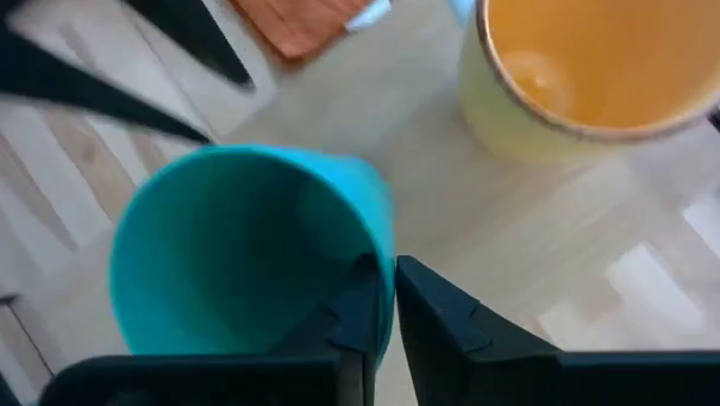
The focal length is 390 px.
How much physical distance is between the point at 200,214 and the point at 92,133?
0.377 meters

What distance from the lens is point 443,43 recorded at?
0.232 m

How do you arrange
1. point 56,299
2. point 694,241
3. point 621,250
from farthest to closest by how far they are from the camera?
point 694,241
point 56,299
point 621,250

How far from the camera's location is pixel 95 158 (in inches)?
15.84

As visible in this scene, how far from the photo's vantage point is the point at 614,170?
8.55 inches

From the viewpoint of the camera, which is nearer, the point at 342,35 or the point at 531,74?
the point at 531,74

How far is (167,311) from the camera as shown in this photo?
4.10 inches

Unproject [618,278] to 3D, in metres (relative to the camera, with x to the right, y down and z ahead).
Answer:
(0.236, 0.069, 0.351)

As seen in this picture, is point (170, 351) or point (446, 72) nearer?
point (170, 351)

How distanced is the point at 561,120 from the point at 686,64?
0.167 feet

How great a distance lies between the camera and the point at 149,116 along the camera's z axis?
0.450 feet

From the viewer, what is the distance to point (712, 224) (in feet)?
1.139

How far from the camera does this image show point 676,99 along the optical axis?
0.426 feet

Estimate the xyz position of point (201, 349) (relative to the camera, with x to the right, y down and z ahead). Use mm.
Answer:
(-44, 41, 107)

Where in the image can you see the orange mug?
[594, 64]

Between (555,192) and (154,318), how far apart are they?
0.679ft

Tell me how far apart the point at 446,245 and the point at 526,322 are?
0.200 feet

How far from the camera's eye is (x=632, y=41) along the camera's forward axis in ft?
0.508
